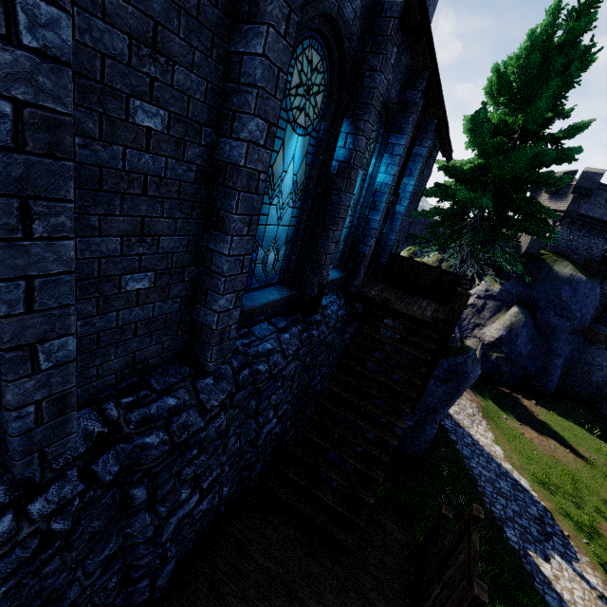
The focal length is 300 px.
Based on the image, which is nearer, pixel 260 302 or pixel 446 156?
pixel 260 302

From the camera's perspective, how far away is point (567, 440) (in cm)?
1930

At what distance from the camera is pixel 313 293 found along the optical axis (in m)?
6.46

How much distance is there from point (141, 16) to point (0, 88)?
1.34 meters

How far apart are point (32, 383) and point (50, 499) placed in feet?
3.96

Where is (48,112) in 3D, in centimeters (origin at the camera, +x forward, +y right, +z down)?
(168, -141, -106)

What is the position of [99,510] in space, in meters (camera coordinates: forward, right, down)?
(3.03, -2.04, 2.07)

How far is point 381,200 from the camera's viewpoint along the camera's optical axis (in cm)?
829

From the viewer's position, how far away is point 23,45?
4.93 feet

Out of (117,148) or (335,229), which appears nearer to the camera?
(117,148)

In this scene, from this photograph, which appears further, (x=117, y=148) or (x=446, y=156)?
(x=446, y=156)

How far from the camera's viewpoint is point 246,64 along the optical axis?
2.90 meters

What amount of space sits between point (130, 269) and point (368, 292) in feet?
25.3

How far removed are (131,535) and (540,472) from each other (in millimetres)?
20156

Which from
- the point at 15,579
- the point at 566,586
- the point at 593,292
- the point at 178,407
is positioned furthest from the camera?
the point at 593,292

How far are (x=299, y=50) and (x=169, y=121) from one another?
231 cm

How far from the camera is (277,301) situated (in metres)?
5.55

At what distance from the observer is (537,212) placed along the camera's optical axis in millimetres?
10898

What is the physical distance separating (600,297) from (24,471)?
40690 mm

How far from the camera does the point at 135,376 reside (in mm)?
3523

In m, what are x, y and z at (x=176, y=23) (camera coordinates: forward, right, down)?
(2.47, -1.03, -2.28)

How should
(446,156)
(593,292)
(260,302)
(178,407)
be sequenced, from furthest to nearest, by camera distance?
1. (593,292)
2. (446,156)
3. (260,302)
4. (178,407)

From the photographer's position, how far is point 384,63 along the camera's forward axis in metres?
5.00
